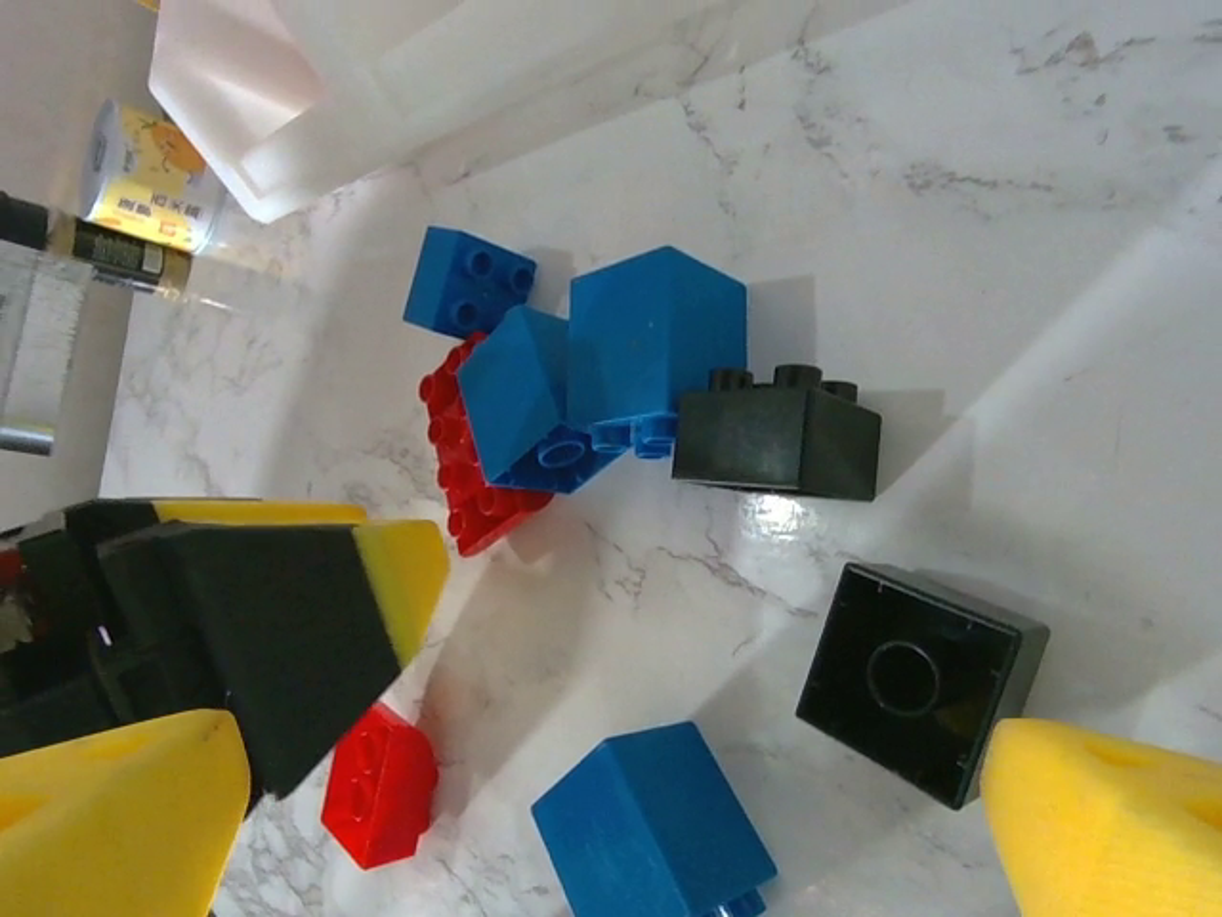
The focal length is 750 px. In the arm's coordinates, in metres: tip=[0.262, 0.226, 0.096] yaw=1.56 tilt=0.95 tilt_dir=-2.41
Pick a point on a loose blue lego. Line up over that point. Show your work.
Loose blue lego: at (650, 822)
Going straight down, the gripper lands at: (842, 715)
Gap right in the picture ≈ -0.040 m
Gap up in the picture ≈ -0.023 m
Picture right, in the arm's axes = (cos(yaw), sin(yaw)) = (cos(1.56), sin(1.56)) = (0.011, 1.000)
Picture up, in the arm's axes = (-sin(yaw), cos(yaw)) = (-1.000, 0.011)
Move = gap right * picture right + gap up * picture up = -0.040 * (0.011, 1.000) + (-0.023) * (-1.000, 0.011) = (0.023, -0.040) m
Goal = tip + move = (0.262, 0.226) + (0.023, -0.040) = (0.285, 0.186) m
Distance to move = sqrt(0.023^2 + (-0.040)^2) = 0.046 m
Already lined up (within 0.02 m)? 0.046 >= 0.02, so no
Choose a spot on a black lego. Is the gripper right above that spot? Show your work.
Black lego: at (921, 679)
Going straight down, the gripper lands at: (842, 715)
Gap right in the picture ≈ 0.014 m
Gap up in the picture ≈ 0.007 m
Picture right, in the arm's axes = (cos(yaw), sin(yaw)) = (cos(1.56), sin(1.56)) = (0.011, 1.000)
Picture up, in the arm's axes = (-sin(yaw), cos(yaw)) = (-1.000, 0.011)
Move = gap right * picture right + gap up * picture up = 0.014 * (0.011, 1.000) + 0.007 * (-1.000, 0.011) = (-0.007, 0.014) m
Goal = tip + move = (0.262, 0.226) + (-0.007, 0.014) = (0.255, 0.240) m
Distance to move = sqrt((-0.007)^2 + 0.014^2) = 0.016 m
Lined up (within 0.02 m)? 0.016 < 0.02, so yes
